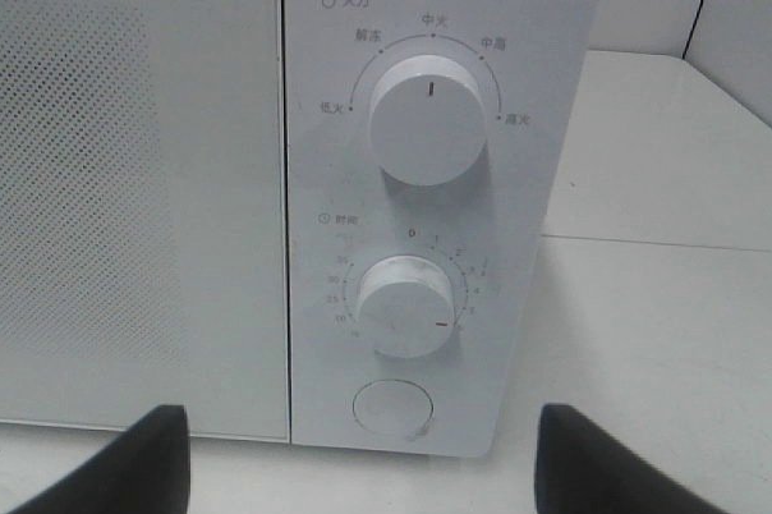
Q: Does the part of the microwave seen at (257, 214) fall inside the left half of the frame?
A: yes
Q: If a radar at the camera scanned the scene, which of the dial seen at (428, 124) or the round button seen at (394, 408) would give the longer echo delay?
A: the round button
Q: To keep a napkin apart from the microwave seen at (257, 214), which side of the photo, right or left, should it be placed on?
A: right
